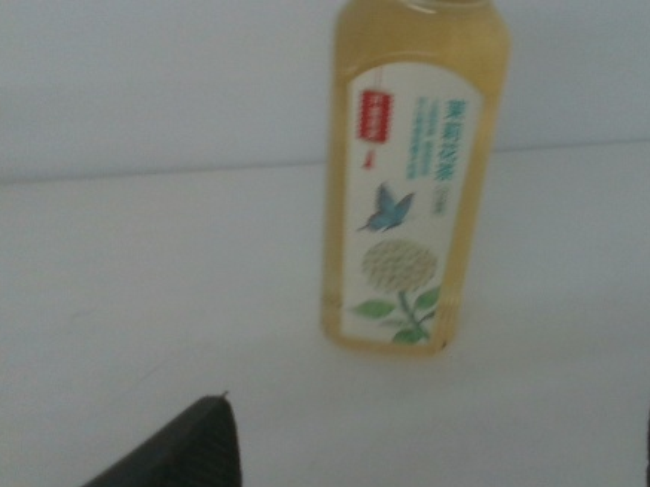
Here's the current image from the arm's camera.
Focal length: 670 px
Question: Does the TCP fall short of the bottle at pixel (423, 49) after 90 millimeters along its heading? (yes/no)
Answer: Yes.

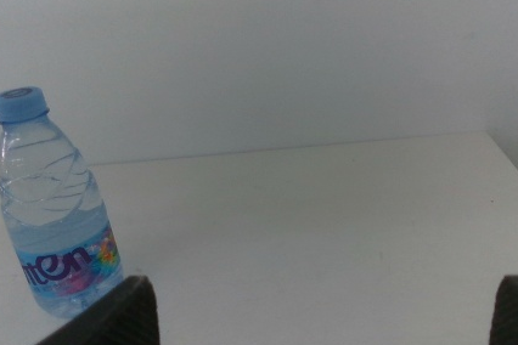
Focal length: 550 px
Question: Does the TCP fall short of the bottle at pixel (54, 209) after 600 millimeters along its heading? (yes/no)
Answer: No.

